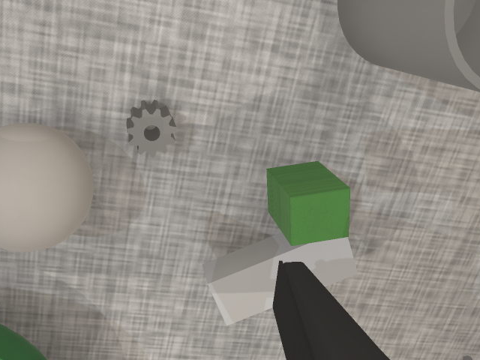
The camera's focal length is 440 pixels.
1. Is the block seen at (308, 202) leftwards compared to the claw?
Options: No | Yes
No
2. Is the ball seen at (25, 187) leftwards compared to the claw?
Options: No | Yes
Yes
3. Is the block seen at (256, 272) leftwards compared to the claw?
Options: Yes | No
No
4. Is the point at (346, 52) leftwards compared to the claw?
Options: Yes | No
No
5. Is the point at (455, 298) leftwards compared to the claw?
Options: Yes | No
No
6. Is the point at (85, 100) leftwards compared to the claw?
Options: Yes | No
Yes
